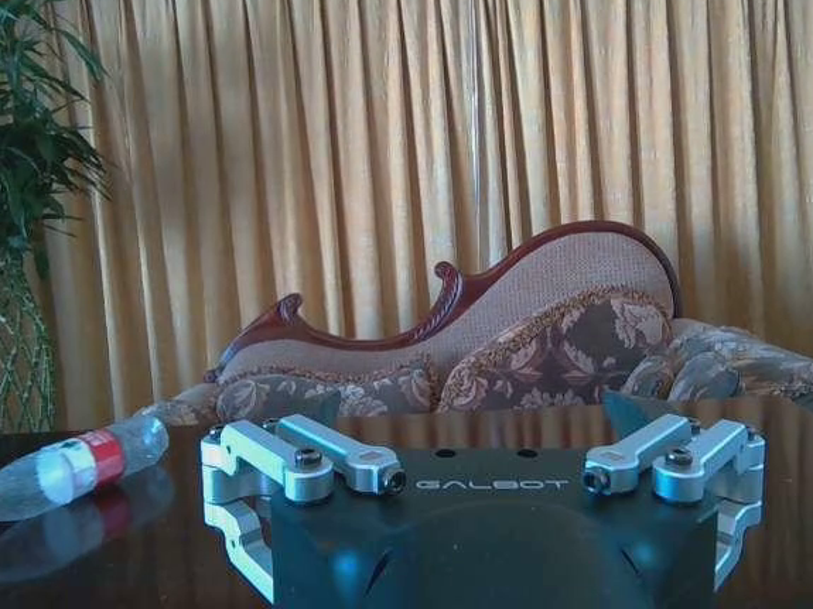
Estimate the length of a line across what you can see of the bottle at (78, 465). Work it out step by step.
True size ≈ 5.9 cm
Opposite edges: (69, 440), (89, 491)
Apparent size = √((89 − 69)² + (491 − 440)²) = 55 px
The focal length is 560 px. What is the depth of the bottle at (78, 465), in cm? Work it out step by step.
Distance = focal length × true size / apparent size = 560 × 5.9 / 55 = 60.1 cm
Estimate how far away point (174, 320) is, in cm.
260.3
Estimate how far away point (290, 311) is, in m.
2.019
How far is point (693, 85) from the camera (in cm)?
245.5
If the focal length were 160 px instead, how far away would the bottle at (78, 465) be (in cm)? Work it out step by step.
Distance = focal length × true size / apparent size = 160 × 5.9 / 55 = 17.2 cm
